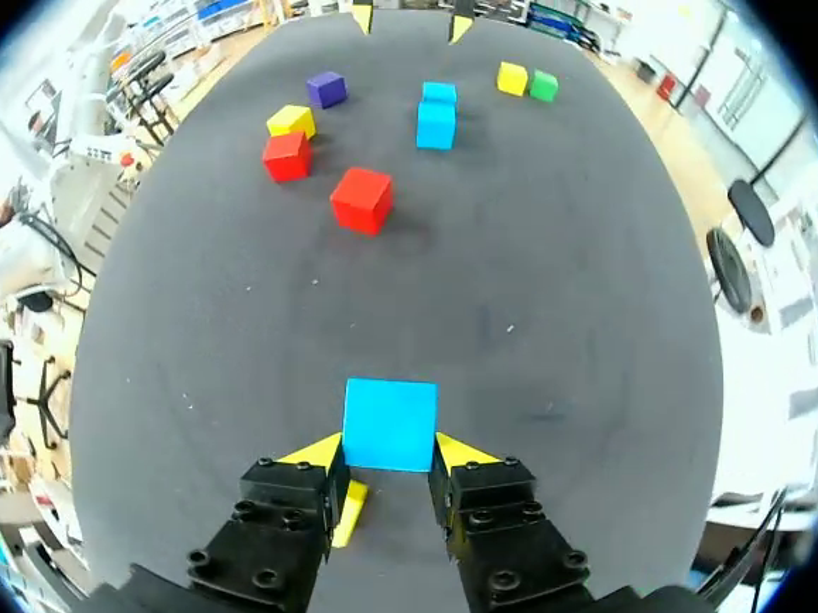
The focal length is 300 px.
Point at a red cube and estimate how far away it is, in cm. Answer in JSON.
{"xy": [287, 151], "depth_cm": 18.5}
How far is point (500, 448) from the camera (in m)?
0.159
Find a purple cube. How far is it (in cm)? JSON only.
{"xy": [328, 85], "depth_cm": 21.6}
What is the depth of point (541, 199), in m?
0.206
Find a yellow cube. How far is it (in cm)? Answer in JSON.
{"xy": [294, 119], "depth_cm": 19.5}
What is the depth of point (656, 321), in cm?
17.9
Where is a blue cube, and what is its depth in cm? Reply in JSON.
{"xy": [387, 415], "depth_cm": 8.8}
